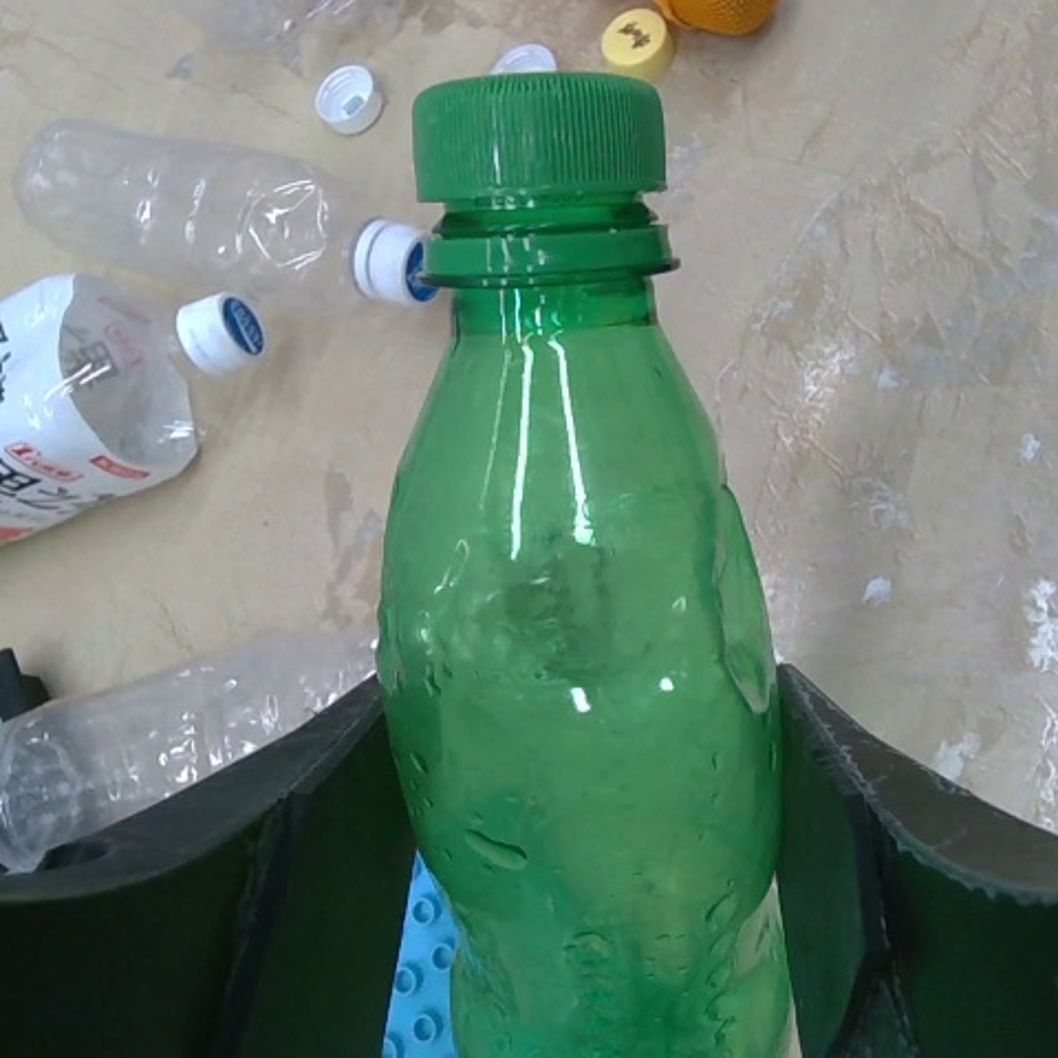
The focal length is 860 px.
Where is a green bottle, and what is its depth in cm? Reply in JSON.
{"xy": [574, 728], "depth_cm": 9.9}
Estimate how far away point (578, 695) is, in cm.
9.9
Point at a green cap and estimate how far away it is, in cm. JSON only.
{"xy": [538, 135], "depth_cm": 8.9}
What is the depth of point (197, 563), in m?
0.37
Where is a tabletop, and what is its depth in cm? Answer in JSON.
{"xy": [981, 329], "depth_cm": 30.2}
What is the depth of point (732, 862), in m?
0.11
